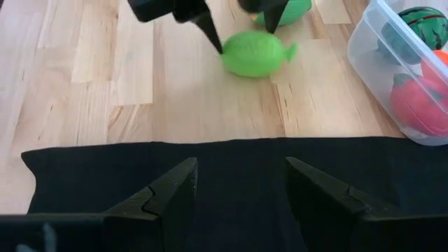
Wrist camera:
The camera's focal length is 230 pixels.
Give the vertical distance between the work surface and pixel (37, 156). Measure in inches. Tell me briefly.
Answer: Measured up from the work surface, pixel (37, 156) is at 0.7 inches.
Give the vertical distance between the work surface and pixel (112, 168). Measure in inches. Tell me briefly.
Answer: Relative to the work surface, the height of pixel (112, 168) is 0.8 inches.
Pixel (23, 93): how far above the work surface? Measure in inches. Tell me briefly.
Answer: Measured up from the work surface, pixel (23, 93) is at 0.0 inches.
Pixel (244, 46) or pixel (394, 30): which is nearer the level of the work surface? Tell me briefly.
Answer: Of pixel (244, 46) and pixel (394, 30), pixel (244, 46) is lower.
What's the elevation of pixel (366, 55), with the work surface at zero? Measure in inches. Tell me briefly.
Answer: Relative to the work surface, the height of pixel (366, 55) is 1.1 inches.
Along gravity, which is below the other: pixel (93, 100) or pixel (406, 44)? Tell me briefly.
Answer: The one that's lower is pixel (93, 100).
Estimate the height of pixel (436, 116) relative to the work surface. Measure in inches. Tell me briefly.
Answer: Measured up from the work surface, pixel (436, 116) is at 1.8 inches.
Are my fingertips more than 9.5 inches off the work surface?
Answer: no
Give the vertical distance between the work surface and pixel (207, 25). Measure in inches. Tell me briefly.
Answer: Pixel (207, 25) is 2.6 inches above the work surface.
